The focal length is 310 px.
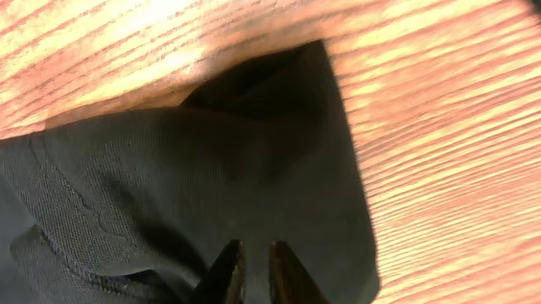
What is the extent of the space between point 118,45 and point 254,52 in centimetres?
6.1

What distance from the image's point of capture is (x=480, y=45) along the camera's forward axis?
5.52 inches

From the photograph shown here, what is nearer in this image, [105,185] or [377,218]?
[105,185]

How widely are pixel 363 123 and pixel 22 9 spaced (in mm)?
161

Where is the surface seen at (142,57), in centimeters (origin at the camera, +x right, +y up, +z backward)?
(-5.8, 4.3, -13.6)

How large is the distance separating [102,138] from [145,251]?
0.061 m

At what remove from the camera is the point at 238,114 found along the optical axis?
14.3 cm

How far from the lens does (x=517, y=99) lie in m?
0.151

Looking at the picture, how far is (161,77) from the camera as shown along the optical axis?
14.0cm

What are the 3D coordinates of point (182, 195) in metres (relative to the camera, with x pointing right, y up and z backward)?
(-0.041, -0.020, -0.145)

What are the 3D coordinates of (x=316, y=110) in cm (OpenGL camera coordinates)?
(2.1, 1.9, -14.3)

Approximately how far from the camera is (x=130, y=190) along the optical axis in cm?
14.1

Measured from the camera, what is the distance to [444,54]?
0.463 ft

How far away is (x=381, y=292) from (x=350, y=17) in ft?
0.530

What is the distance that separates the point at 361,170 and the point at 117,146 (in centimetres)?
11.8

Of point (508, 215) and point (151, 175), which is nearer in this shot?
point (151, 175)

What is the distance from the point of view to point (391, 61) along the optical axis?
0.465ft

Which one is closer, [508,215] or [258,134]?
[258,134]

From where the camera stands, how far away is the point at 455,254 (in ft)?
0.611

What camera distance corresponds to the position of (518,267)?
19.2 centimetres

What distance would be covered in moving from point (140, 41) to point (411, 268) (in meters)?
0.192
